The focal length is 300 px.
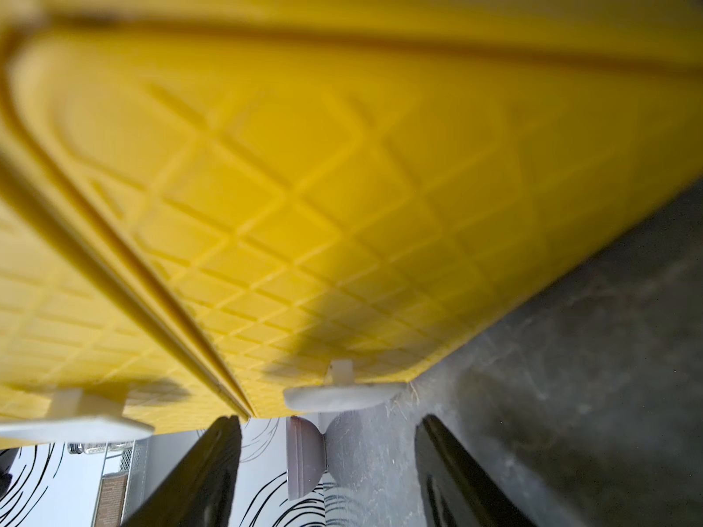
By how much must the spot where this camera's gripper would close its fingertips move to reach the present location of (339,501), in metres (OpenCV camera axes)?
(-0.008, 0.222, 0.267)

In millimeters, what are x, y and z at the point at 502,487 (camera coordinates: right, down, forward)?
(40, 56, 83)

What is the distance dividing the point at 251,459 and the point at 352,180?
2.439 ft

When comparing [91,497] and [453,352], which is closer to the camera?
[453,352]

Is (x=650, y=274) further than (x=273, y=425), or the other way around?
(x=273, y=425)

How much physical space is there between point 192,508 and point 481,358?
3.19 inches

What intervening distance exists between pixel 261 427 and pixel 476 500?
69.8cm

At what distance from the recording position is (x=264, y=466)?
62.1 centimetres

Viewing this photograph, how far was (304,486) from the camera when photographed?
0.46 m

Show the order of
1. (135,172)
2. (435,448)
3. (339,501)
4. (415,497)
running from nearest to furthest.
(135,172) → (435,448) → (415,497) → (339,501)

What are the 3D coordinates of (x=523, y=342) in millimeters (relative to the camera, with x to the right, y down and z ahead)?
(41, 18, 75)

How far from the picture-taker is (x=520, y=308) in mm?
75

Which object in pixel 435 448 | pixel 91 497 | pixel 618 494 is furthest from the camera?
pixel 91 497

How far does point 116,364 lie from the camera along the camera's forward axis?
0.07m

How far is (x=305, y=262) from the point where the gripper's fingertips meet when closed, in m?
0.07

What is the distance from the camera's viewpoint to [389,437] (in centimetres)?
17.2

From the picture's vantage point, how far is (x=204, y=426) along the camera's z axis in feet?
0.52

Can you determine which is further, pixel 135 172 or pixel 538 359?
pixel 538 359

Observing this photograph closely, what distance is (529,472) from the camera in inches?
2.92

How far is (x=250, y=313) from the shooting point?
60 mm

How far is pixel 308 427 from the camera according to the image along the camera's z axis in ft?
1.65

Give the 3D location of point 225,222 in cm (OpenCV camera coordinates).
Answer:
(-1.8, -0.5, 4.1)

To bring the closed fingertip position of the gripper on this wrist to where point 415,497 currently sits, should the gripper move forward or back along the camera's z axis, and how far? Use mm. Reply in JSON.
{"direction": "forward", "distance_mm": 44}

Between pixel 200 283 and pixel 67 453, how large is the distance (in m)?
0.78

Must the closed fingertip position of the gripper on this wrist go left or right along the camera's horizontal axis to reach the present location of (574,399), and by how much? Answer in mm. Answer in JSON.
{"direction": "right", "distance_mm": 52}

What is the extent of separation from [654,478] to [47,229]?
0.10 metres

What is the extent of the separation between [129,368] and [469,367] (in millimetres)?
96
